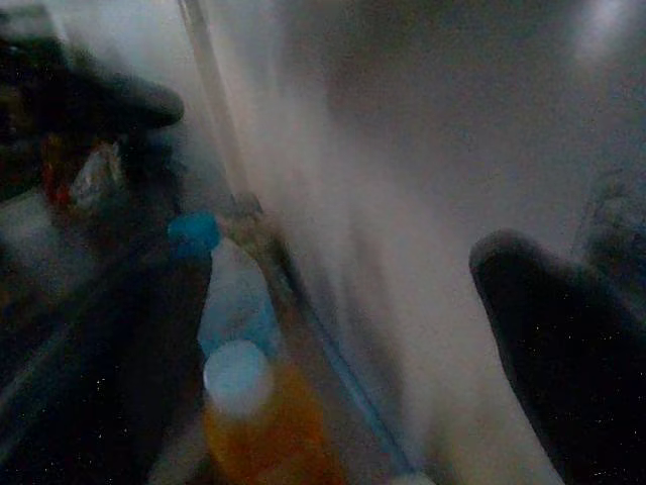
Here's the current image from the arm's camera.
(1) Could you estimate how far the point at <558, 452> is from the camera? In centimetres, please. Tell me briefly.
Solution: Somewhere near 6.5 centimeters.
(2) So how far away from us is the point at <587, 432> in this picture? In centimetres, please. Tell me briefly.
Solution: Estimated at 6.2 centimeters.
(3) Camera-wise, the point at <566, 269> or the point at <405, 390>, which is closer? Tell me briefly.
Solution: Closer: the point at <566, 269>
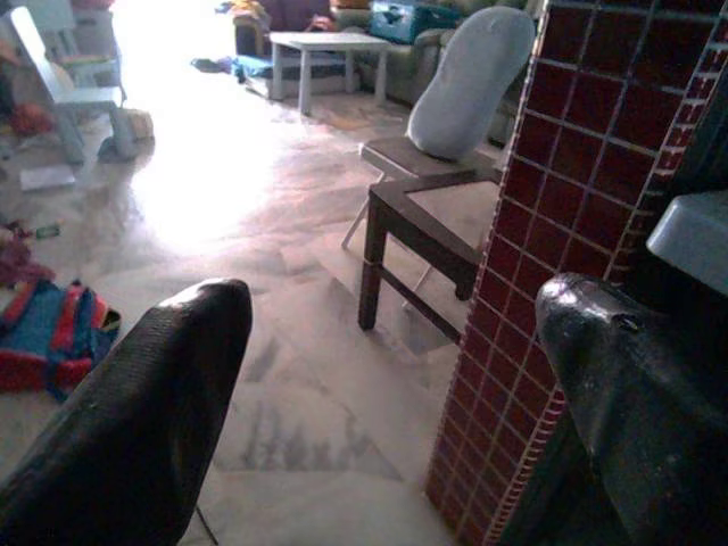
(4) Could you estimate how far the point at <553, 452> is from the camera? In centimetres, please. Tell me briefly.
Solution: Somewhere near 59.0 centimeters.
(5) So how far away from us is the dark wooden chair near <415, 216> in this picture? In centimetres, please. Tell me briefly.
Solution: Estimated at 91.6 centimeters.
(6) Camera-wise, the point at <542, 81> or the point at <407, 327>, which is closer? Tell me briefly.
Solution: Closer: the point at <542, 81>
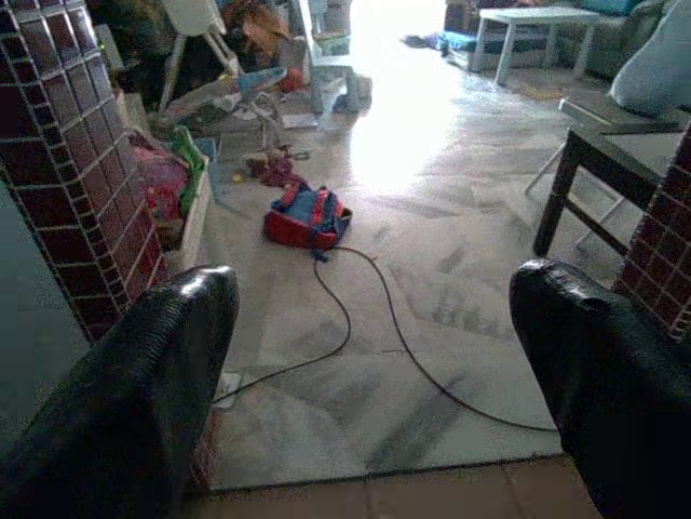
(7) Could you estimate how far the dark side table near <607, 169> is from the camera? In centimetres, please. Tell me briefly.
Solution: Somewhere near 101.5 centimeters.
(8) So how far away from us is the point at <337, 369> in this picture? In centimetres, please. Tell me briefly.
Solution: Estimated at 101.7 centimeters.
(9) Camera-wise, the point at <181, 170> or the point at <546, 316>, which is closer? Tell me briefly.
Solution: Closer: the point at <546, 316>
